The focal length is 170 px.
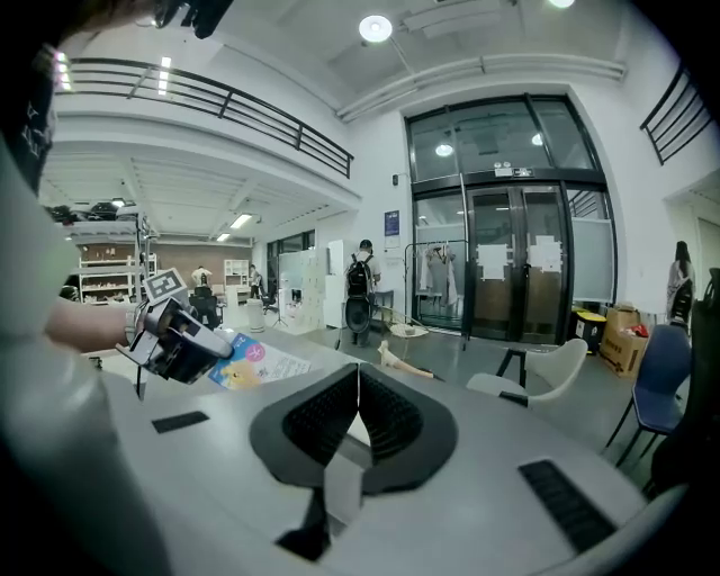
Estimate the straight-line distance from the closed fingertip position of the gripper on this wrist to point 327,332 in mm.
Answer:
3340

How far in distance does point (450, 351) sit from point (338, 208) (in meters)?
3.325

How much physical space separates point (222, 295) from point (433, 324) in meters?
6.416

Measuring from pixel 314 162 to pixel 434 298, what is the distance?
10.037 ft

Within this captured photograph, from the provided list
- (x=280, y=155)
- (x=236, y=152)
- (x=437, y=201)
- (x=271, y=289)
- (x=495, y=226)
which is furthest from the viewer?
(x=271, y=289)

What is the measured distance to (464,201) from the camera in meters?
2.371

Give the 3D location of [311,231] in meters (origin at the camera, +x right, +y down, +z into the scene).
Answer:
(-1.410, -1.476, 4.600)

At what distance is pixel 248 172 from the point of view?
1.755 m

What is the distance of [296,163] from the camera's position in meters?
2.115

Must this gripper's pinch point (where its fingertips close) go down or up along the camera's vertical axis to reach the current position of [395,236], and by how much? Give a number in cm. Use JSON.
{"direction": "up", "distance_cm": 86.5}

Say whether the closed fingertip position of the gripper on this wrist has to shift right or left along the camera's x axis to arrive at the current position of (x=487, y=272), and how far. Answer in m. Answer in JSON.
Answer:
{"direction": "right", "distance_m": 1.987}

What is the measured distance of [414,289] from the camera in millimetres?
2977

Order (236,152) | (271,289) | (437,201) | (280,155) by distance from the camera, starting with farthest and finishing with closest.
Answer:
(271,289) → (437,201) → (280,155) → (236,152)

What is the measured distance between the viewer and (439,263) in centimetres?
257.5

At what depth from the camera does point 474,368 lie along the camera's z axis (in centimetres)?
162.0

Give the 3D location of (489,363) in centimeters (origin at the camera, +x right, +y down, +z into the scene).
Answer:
(155.3, 97.2, 164.9)

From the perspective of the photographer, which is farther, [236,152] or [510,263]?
[510,263]

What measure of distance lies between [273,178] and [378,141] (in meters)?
2.334

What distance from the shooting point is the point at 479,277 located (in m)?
2.382

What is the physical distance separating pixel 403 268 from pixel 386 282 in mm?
409

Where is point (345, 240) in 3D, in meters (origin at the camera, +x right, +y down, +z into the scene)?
(-0.289, -0.833, 3.215)

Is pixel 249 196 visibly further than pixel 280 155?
Yes

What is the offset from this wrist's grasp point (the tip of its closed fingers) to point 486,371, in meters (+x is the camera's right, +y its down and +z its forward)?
(1.406, 0.935, 1.411)

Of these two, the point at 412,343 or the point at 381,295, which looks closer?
the point at 412,343

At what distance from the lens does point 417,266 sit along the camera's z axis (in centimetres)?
289.4

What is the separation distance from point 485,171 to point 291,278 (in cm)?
516.6

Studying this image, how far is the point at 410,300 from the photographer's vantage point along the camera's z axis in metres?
2.933
